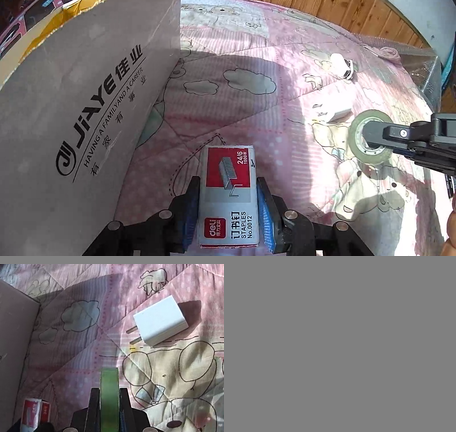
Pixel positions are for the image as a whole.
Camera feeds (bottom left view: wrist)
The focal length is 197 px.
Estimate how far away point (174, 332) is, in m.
0.167
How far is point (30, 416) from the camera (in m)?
0.196
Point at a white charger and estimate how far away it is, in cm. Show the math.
Position in the image: (160, 325)
Edges: (146, 308), (163, 341)
Apparent size = sqrt((163 - 146)^2 + (341 - 308)^2) = 37 px
Real size ≈ 3.4 cm
Distance from the camera = focal length * real size / apparent size = 197 * 3.4 / 37 = 18.1 cm
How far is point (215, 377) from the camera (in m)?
0.140
